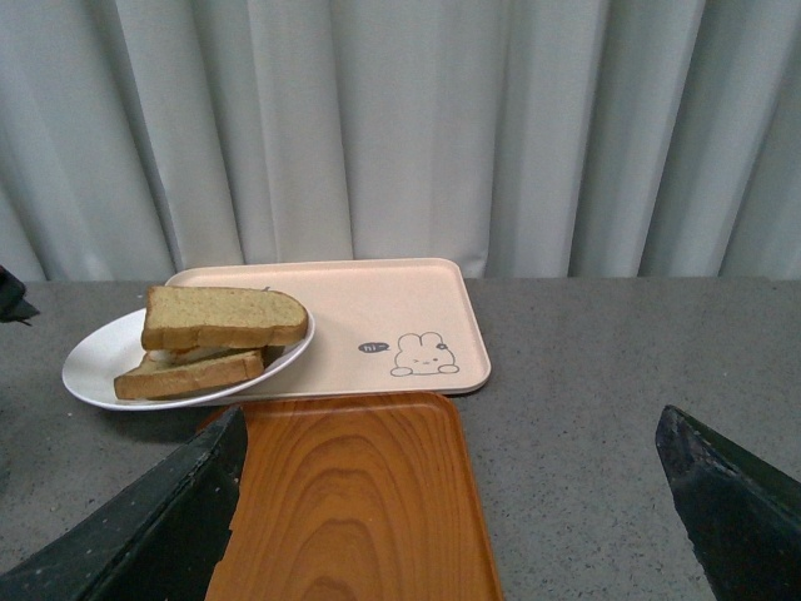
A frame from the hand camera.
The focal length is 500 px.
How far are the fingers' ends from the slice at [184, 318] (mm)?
387 mm

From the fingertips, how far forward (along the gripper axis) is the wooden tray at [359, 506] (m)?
0.164 m

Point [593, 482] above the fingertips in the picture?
no

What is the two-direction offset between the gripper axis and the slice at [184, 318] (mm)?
198 mm left, 157 mm down

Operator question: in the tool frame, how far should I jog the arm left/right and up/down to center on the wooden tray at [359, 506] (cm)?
3.9 cm left, 23.8 cm down

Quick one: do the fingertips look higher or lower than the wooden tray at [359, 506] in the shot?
higher

